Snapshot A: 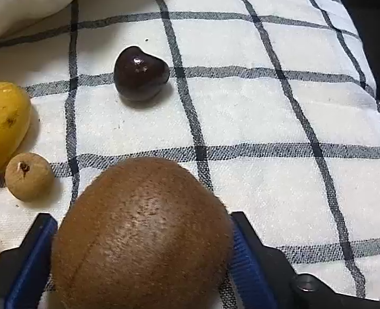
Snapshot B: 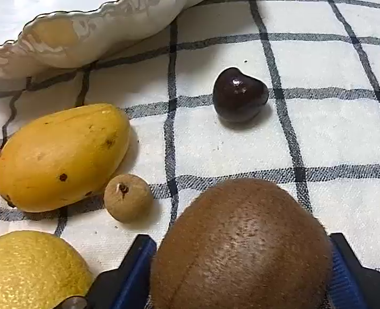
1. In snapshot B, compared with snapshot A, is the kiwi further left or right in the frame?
right
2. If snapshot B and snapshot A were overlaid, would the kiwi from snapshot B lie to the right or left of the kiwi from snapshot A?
right
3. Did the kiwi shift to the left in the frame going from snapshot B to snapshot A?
yes
